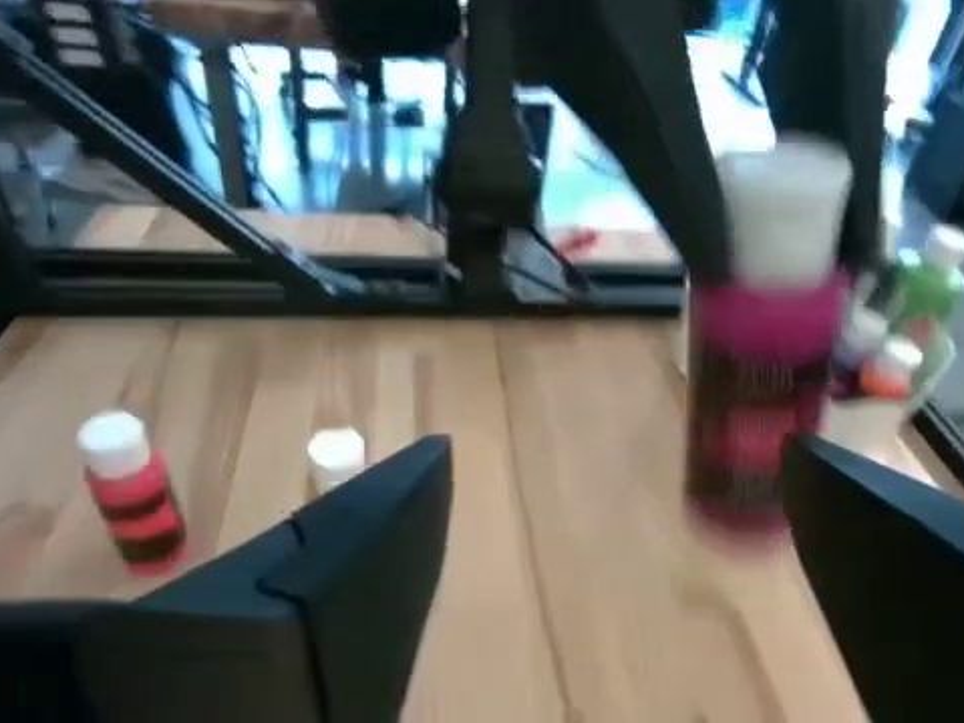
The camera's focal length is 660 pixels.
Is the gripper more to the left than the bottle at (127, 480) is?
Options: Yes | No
No
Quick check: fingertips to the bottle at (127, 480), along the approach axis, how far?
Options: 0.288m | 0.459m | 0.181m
0.181m
